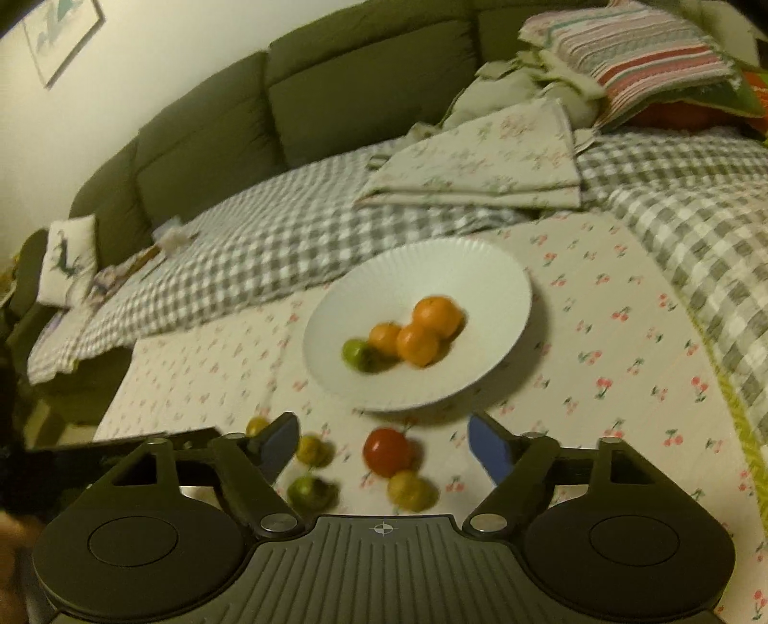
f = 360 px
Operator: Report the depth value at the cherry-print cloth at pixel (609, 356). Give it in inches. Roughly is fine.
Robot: Approximately 9 inches.
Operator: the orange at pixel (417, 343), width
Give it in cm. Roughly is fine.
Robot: Approximately 4 centimetres.
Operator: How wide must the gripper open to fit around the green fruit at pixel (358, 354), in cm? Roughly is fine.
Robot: It measures about 3 centimetres.
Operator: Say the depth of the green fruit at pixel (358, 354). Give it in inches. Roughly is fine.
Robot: 12 inches or so.
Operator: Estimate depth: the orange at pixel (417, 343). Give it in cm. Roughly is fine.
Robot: 29 centimetres from the camera.
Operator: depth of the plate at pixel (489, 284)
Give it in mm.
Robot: Looks like 317 millimetres.
